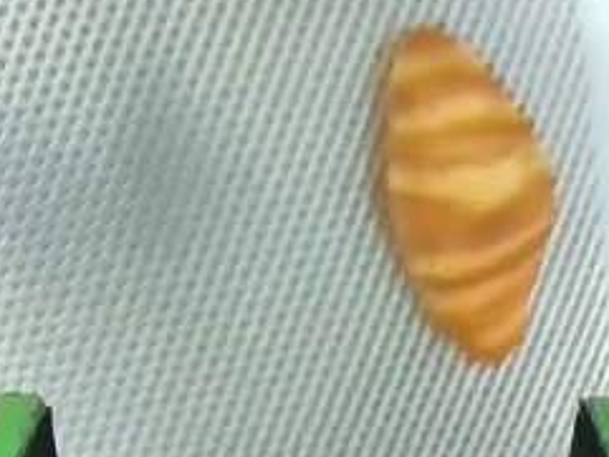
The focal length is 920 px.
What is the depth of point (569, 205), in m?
0.413
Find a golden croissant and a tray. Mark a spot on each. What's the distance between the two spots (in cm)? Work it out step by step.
Golden croissant: pixel (468, 183), depth ~ 35.2 cm
Tray: pixel (51, 155), depth ~ 36.9 cm
Offset in the image plane ~ 16.9 cm
Depth offset = 36.9 - 35.2 = 1.7 cm
Distance = sqrt(offset in the image plane**2 + depth offset**2) = sqrt(16.9**2 + 1.7**2) = 17.0 cm
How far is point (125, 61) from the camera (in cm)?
37.1
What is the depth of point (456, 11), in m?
0.394
